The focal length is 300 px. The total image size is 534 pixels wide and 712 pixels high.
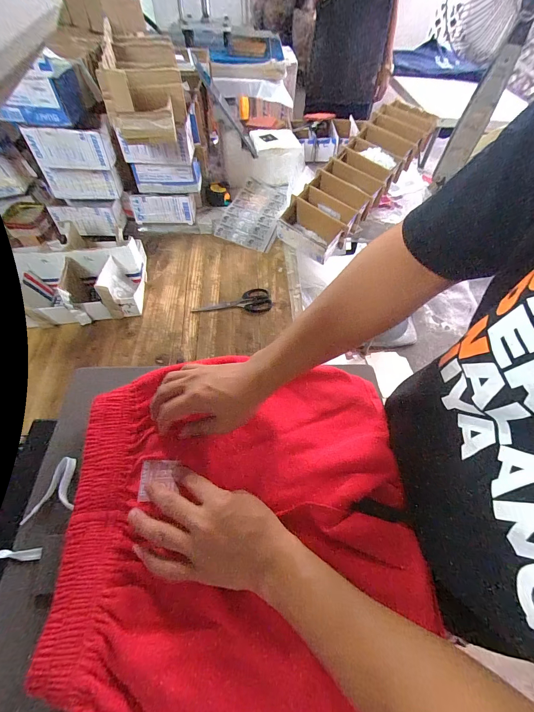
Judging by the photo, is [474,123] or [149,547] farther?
[474,123]

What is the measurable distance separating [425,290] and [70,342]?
65.6 cm

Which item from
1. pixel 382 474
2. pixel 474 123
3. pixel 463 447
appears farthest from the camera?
pixel 474 123

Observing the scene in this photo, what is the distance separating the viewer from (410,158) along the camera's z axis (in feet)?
2.922

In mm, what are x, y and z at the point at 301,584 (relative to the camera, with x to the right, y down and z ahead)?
(30, 199, 261)

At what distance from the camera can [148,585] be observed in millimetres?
299

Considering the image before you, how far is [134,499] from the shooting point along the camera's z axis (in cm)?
33.9

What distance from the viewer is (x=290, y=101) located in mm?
1362

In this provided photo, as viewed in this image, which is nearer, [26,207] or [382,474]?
[382,474]

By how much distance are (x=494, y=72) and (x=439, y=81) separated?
152.4 centimetres

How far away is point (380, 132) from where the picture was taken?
90.0cm

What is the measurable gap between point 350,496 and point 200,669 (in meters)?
0.212

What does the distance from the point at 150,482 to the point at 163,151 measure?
69.6 centimetres

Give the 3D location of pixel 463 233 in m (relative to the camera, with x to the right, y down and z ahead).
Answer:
(0.166, -0.104, 0.255)

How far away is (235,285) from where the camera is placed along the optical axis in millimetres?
749

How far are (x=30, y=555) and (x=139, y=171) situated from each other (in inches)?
30.36

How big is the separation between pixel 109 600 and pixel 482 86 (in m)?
1.442

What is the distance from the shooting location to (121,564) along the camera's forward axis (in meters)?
0.304

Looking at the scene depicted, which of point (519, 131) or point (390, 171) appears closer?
point (519, 131)

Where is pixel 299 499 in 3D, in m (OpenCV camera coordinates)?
(0.038, 0.166, 0.348)

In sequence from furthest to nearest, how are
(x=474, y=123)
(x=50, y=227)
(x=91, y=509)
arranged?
(x=474, y=123)
(x=50, y=227)
(x=91, y=509)

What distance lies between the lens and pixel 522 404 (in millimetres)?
208

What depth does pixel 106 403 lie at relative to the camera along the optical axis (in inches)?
14.93
